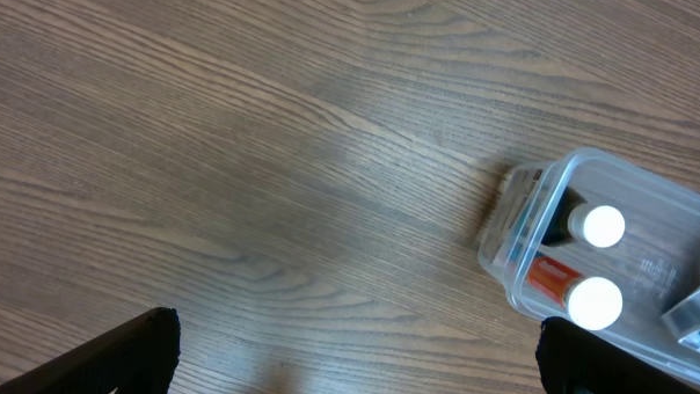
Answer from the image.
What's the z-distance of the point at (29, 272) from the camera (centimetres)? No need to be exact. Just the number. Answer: 35
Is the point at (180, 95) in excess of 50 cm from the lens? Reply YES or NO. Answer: NO.
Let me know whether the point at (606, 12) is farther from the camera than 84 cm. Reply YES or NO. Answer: NO.
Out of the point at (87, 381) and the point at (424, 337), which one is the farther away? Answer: point at (424, 337)
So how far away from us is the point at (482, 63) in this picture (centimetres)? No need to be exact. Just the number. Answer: 36
